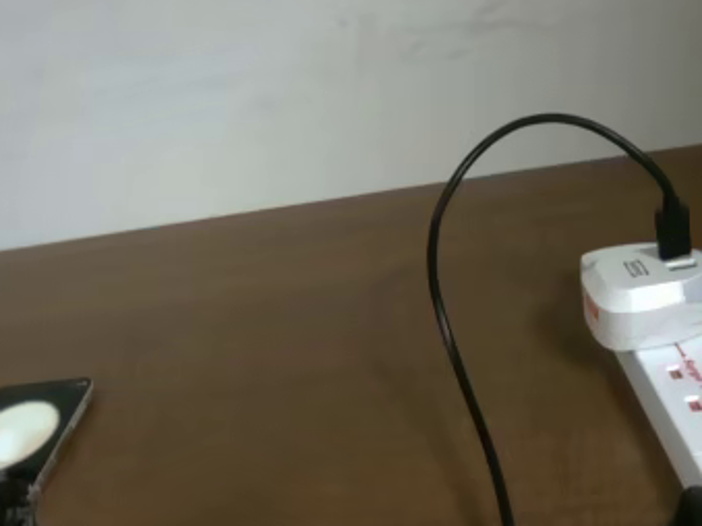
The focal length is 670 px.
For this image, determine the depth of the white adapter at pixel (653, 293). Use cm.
32.4 cm.

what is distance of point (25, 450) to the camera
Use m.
0.377 m.

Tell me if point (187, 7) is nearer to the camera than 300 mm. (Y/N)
N.

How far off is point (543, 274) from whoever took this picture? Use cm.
45.5 cm.

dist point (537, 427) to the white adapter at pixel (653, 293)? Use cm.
8.7 cm.

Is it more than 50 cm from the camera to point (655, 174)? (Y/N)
N.

